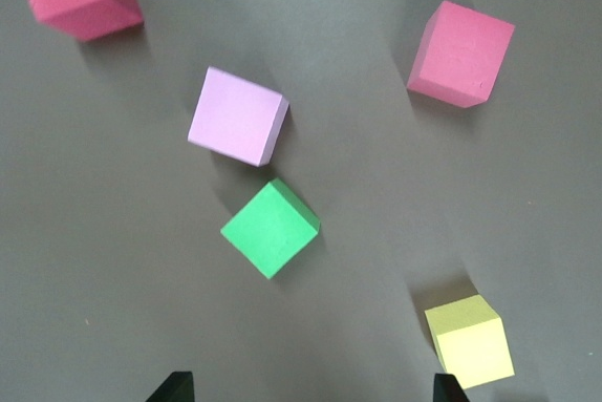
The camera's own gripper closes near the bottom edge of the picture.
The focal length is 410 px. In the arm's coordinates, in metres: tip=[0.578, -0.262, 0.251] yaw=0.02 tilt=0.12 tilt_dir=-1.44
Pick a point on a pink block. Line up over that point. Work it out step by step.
Pink block: at (465, 41)
Spot straight below the gripper: (324, 250)
Offset right in the image ≈ 0.117 m
Offset up in the image ≈ 0.182 m
Image right, in the arm's axes = (cos(yaw), sin(yaw)) = (cos(0.02), sin(0.02)) = (1.000, 0.020)
Image up, in the arm's axes = (-sin(yaw), cos(yaw)) = (-0.020, 1.000)
Move = offset right · image right + offset up · image up = 0.117 · (1.000, 0.020) + 0.182 · (-0.020, 1.000) = (0.113, 0.184) m
Target = tip + move = (0.578, -0.262) + (0.113, 0.184) = (0.691, -0.078) m
Length of the move = √(0.113² + 0.184²) = 0.216 m
Already lined up (within 0.02 m)? 0.216 ≥ 0.02, so no
